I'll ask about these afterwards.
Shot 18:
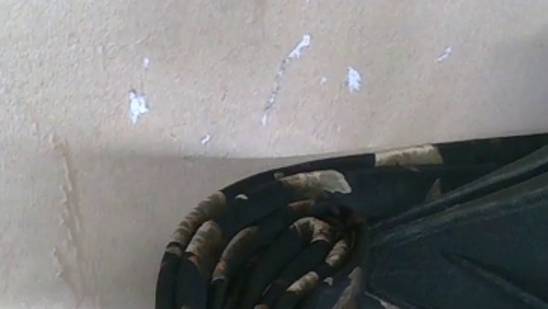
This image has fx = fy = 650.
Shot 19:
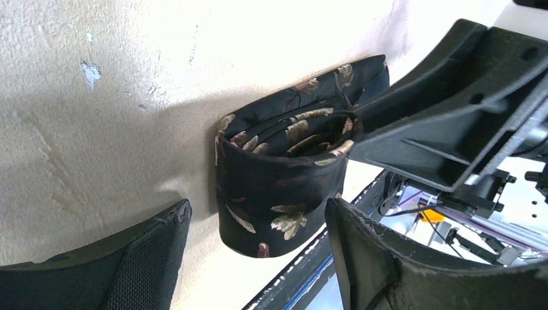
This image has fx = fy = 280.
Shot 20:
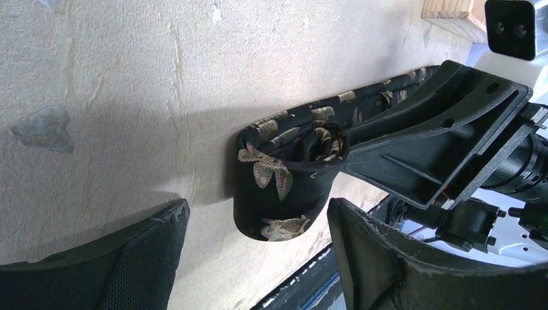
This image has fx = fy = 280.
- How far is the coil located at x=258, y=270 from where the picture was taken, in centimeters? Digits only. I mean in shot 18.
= 16.4
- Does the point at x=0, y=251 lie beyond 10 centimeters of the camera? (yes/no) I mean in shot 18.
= yes
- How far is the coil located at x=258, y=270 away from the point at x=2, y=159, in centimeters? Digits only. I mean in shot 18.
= 7.5
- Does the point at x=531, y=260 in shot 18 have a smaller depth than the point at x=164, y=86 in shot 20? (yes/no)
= no
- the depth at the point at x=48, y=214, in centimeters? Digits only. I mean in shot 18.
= 18.2
